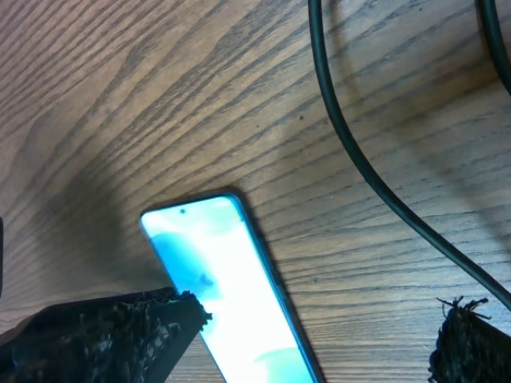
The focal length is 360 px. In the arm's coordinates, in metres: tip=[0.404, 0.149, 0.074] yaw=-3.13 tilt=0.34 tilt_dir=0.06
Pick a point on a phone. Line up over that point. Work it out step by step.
Phone: at (199, 229)
Where the gripper would land: (356, 199)
Offset right in the image ≈ -0.083 m
Offset up in the image ≈ -0.029 m
Image right, in the arm's axes = (cos(yaw), sin(yaw)) = (cos(-3.13), sin(-3.13)) = (-1.000, -0.012)
Image up, in the arm's axes = (-sin(yaw), cos(yaw)) = (0.012, -1.000)
Move = offset right × image right + offset up × image up = -0.083 × (-1.000, -0.012) + (-0.029) × (0.012, -1.000) = (0.083, 0.030) m
Goal = tip + move = (0.404, 0.149) + (0.083, 0.030) = (0.487, 0.179) m
Distance to move = √(0.083² + 0.030²) = 0.088 m
Lined up to begin with (within 0.02 m)? 0.088 ≥ 0.02, so no
